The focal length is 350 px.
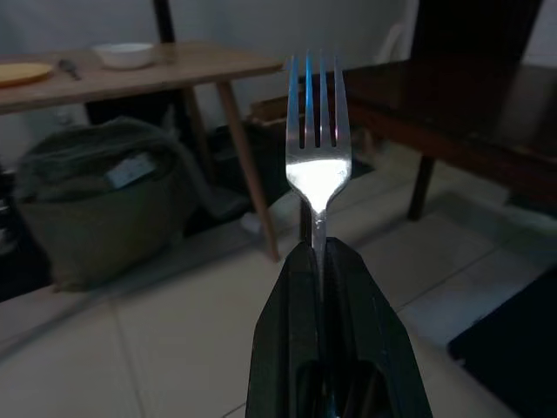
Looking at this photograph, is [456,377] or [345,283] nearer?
[345,283]

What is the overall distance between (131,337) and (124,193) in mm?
388

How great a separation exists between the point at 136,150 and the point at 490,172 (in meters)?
0.89

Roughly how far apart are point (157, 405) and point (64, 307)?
18.09 inches

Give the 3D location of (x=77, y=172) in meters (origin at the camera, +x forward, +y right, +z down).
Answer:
(0.945, -0.543, -0.083)

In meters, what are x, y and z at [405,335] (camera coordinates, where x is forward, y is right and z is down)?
(0.073, 0.026, 0.027)

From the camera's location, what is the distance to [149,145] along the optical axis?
42.42 inches

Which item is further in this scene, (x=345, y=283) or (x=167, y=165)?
(x=167, y=165)

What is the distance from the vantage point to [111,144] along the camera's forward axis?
1.09 metres

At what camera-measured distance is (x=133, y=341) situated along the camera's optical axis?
935 mm

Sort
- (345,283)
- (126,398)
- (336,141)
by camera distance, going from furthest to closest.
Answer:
(126,398) > (336,141) > (345,283)

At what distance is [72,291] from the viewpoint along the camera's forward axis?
1098 mm

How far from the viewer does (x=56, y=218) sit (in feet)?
3.07

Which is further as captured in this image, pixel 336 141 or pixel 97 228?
pixel 97 228

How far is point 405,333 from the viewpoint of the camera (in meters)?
0.07

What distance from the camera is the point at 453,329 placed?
95.2 centimetres

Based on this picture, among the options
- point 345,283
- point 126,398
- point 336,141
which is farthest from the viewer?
point 126,398

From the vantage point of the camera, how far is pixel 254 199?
3.590ft

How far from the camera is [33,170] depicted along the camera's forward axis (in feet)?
3.25

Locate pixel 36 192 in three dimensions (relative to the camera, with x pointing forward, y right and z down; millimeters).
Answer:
(946, -652, -29)

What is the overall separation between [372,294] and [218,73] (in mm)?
844

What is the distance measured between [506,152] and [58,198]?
1.00 meters

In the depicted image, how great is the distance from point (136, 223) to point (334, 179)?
39.37 inches
